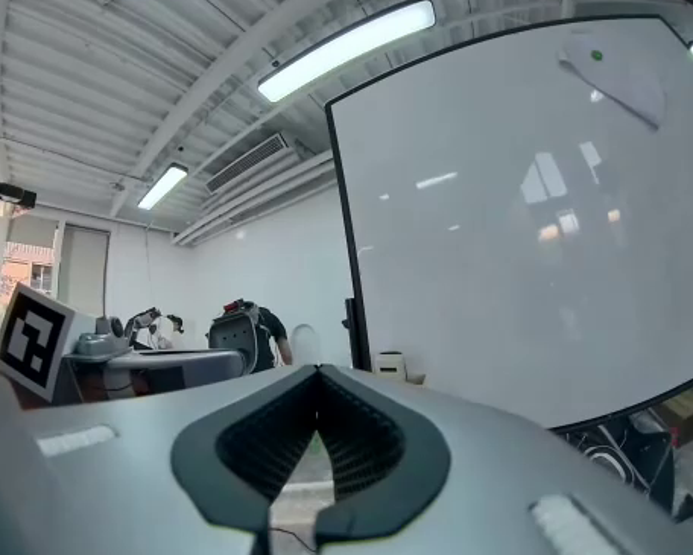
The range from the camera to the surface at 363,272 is 19.7 inches.
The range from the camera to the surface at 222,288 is 126.4 inches.
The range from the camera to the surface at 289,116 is 67.5 inches.
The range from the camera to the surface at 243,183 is 94.0 inches.
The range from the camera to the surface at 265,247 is 112.6 inches.
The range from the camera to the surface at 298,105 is 63.3 inches.
